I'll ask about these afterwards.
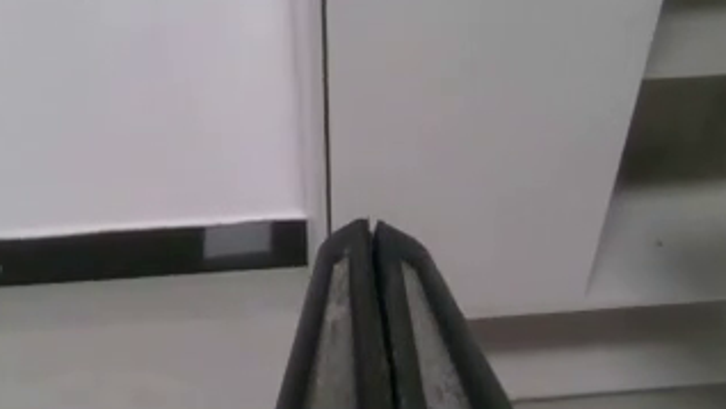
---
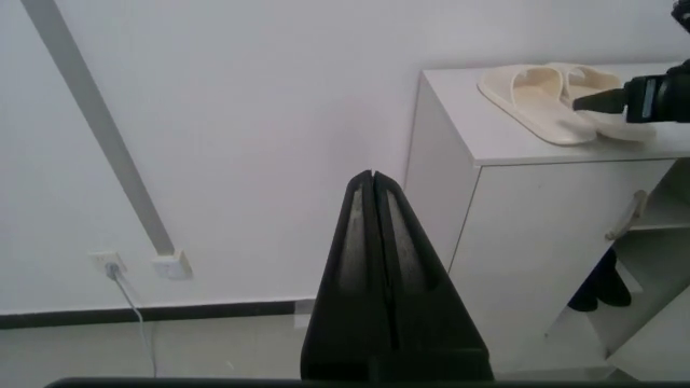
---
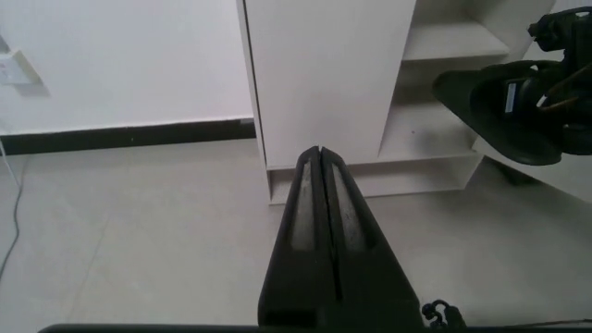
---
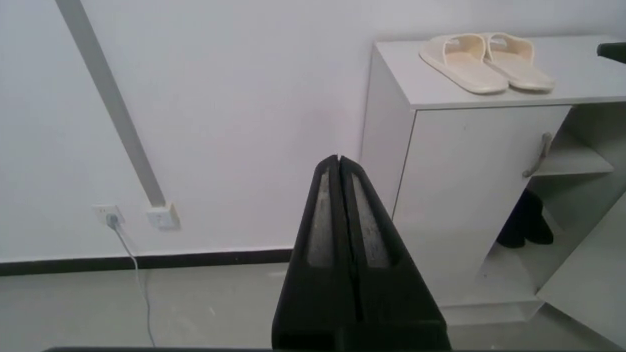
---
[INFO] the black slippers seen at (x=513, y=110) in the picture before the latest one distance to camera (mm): 297
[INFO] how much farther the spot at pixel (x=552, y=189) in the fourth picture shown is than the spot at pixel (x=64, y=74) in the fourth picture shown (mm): 127
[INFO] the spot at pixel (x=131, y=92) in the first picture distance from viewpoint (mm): 688
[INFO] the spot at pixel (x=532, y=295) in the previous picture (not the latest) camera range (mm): 520
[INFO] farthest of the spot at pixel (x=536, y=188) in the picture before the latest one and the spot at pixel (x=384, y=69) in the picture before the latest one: spot at pixel (x=536, y=188) in the picture before the latest one
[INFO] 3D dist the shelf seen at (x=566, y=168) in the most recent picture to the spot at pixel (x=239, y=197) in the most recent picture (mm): 668
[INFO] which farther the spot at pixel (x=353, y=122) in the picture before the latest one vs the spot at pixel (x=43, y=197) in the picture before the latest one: spot at pixel (x=43, y=197) in the picture before the latest one
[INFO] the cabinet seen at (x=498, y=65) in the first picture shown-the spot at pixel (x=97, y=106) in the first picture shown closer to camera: cabinet seen at (x=498, y=65) in the first picture shown
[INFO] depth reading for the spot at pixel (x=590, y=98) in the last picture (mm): 417
